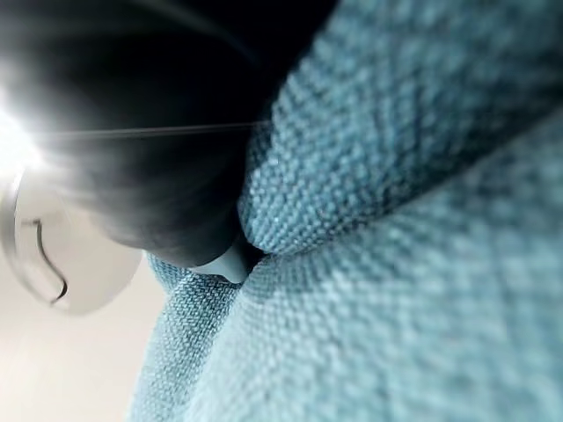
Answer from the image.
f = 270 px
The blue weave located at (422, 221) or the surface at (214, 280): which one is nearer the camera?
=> I'd say the blue weave located at (422, 221).
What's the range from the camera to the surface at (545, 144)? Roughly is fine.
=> Close to 0.04 m.
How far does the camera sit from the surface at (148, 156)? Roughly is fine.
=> I'd estimate 0.05 m.
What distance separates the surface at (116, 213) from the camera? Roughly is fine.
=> Depth: 0.06 m.
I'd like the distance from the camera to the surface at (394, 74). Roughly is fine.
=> It's 0.04 m away.
